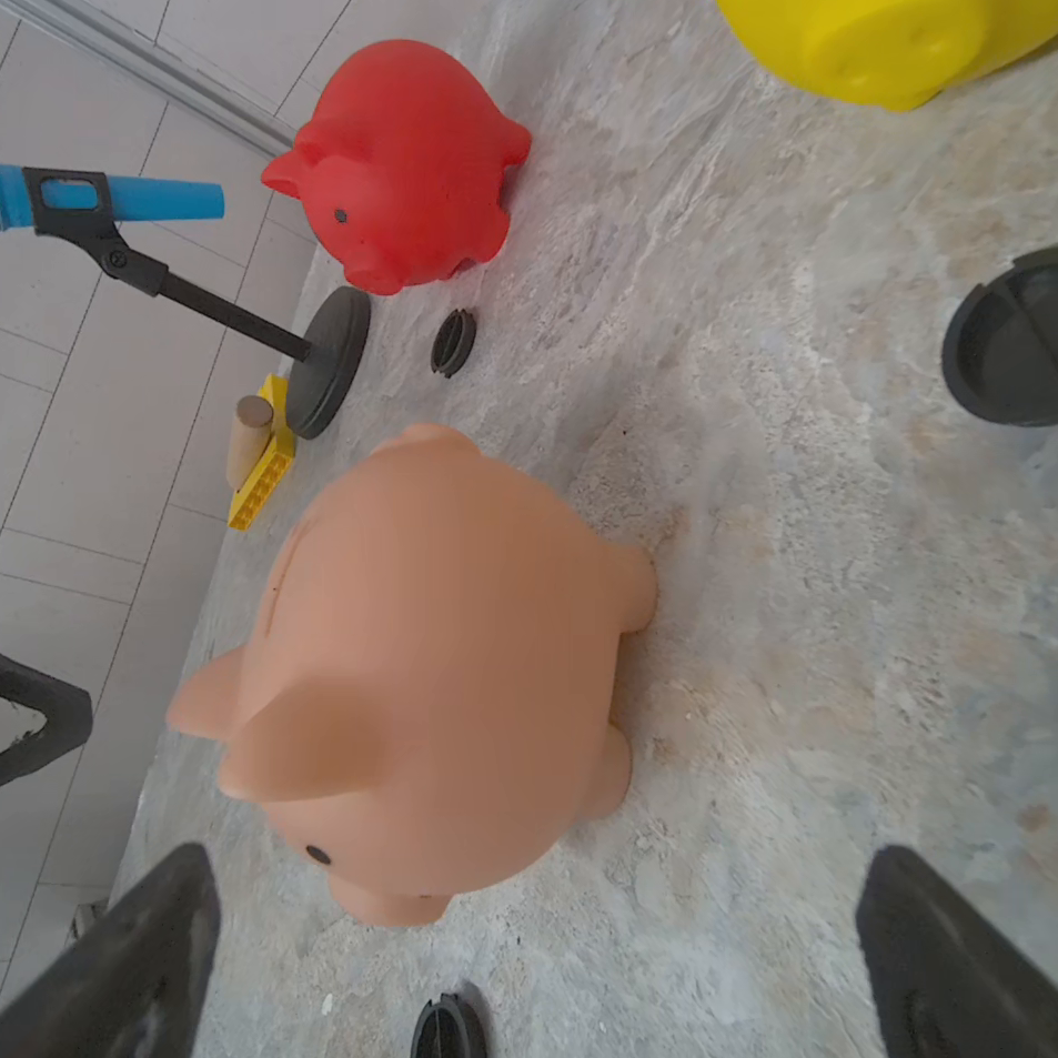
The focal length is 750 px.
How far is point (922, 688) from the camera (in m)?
0.161
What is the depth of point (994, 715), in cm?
14.8
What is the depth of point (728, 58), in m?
0.291
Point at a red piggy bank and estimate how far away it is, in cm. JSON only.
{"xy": [404, 154], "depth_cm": 36.5}
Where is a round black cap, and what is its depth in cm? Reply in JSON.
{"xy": [1040, 349], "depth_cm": 15.8}
